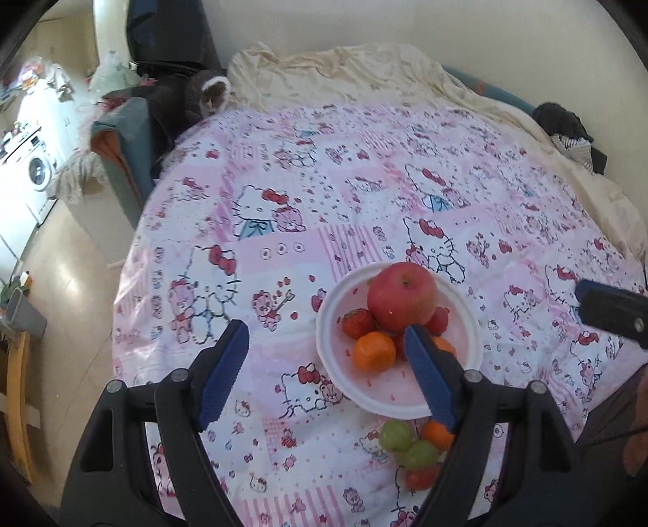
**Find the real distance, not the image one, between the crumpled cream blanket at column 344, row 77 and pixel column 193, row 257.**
123.7 cm

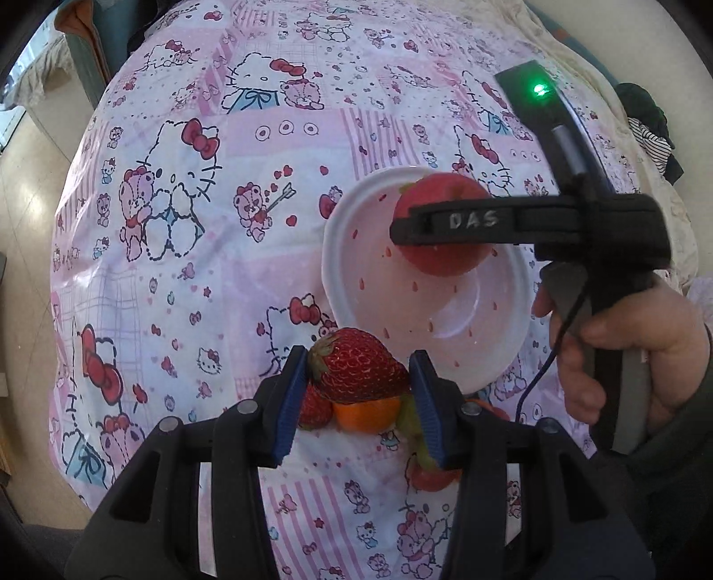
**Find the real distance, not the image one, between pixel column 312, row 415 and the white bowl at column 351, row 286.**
9.8 cm

